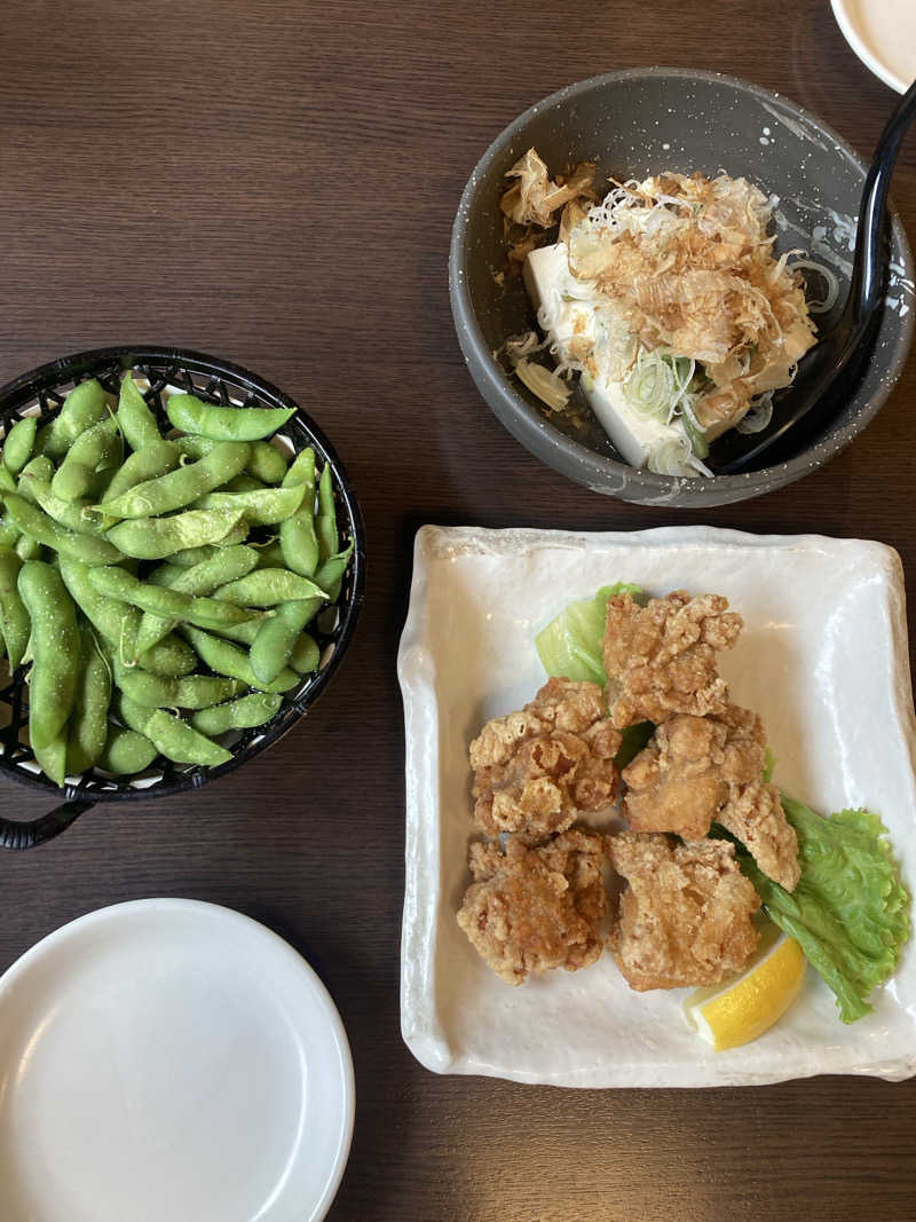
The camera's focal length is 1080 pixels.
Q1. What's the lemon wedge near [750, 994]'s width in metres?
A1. 0.020m

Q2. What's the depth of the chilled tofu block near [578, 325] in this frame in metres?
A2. 0.377m

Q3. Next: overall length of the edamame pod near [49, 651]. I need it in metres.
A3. 0.065m

